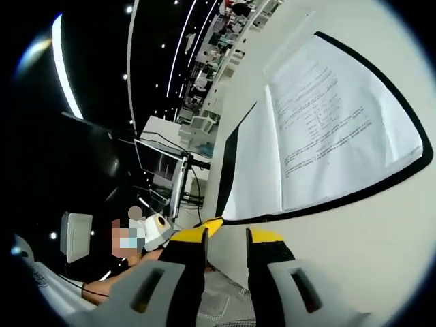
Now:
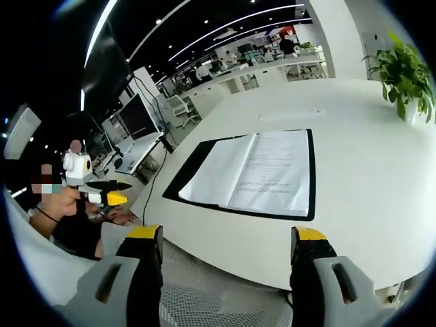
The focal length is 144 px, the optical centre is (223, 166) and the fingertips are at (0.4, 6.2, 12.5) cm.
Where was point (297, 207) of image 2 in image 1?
[403, 147]
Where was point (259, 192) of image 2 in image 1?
[322, 158]
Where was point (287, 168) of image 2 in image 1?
[336, 88]
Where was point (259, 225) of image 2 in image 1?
[349, 219]
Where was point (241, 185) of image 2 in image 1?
[288, 163]
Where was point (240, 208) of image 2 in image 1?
[303, 206]
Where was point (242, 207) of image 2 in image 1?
[305, 202]
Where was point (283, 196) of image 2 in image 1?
[364, 139]
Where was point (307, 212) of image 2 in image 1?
[422, 148]
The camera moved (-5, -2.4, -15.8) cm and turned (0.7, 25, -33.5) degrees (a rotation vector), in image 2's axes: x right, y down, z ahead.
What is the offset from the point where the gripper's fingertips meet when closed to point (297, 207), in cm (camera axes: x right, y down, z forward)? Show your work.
Match in image 1: (403, 147)
Lens distortion: too large to triangulate
Estimated depth ≈ 25.0 cm
Right of the camera ≈ 14.6 cm
Down from the camera ≈ 8.1 cm
Offset = (right, down, depth) - fingertips = (14.6, 8.1, 25.0) - (0.4, 6.2, 12.5) = (14.2, 1.9, 12.5) cm
Between the fingers? no
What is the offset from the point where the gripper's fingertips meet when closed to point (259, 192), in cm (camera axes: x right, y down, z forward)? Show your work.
Match in image 1: (322, 158)
Lens distortion: too large to triangulate
Estimated depth ≈ 32.1 cm
Right of the camera ≈ 8.3 cm
Down from the camera ≈ 5.9 cm
Offset = (right, down, depth) - fingertips = (8.3, 5.9, 32.1) - (0.4, 6.2, 12.5) = (7.9, -0.3, 19.6) cm
Between the fingers? no
